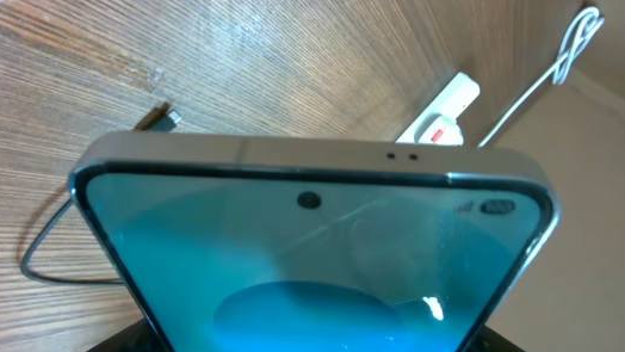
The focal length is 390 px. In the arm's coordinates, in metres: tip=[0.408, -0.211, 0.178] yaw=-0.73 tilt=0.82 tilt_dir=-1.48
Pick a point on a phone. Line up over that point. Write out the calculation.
Phone: at (320, 257)
Spot straight below the gripper: (315, 334)
Offset right in the picture ~ 0.003 m
Offset up in the picture ~ 0.039 m
Picture right, in the arm's axes = (cos(yaw), sin(yaw)) = (cos(-0.73), sin(-0.73)) = (0.745, -0.667)
Picture up, in the arm's axes = (-sin(yaw), cos(yaw)) = (0.667, 0.745)
Move = offset right * picture right + offset up * picture up = 0.003 * (0.745, -0.667) + 0.039 * (0.667, 0.745) = (0.028, 0.027) m
Goal = tip + move = (0.408, -0.211) + (0.028, 0.027) = (0.436, -0.184) m
Length of the move = sqrt(0.028**2 + 0.027**2) = 0.039 m
Lined up before the move (within 0.02 m)? 0.039 >= 0.02, so no
